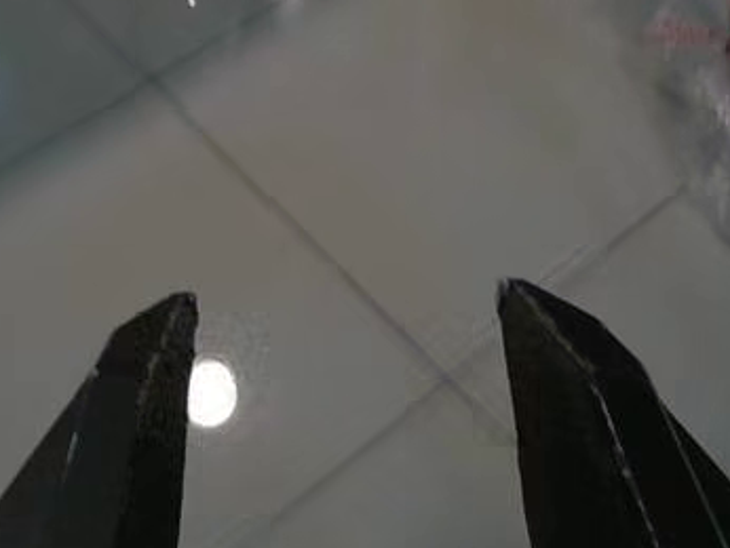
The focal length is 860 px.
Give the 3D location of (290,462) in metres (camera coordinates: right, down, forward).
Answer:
(-0.073, 0.180, 0.841)

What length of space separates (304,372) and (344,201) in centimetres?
21.3

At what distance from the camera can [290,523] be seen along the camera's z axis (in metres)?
0.813

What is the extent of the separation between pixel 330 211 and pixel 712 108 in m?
0.436

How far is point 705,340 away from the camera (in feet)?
2.999

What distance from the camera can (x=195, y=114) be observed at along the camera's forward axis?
1063 mm

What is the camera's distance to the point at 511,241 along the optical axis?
0.963 metres

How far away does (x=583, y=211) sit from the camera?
98.3cm

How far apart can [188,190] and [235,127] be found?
0.356ft

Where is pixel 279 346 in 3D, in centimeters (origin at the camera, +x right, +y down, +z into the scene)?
(-8.9, 7.5, 89.9)

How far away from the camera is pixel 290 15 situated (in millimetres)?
1154

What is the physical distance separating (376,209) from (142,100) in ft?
1.139

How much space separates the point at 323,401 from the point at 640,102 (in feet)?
1.762

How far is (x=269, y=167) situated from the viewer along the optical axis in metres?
1.016

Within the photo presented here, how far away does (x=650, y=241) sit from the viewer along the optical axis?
967mm

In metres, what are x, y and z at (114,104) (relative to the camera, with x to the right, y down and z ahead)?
(-0.321, -0.219, 1.074)

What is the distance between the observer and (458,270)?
0.944 metres

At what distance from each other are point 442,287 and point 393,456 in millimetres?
191
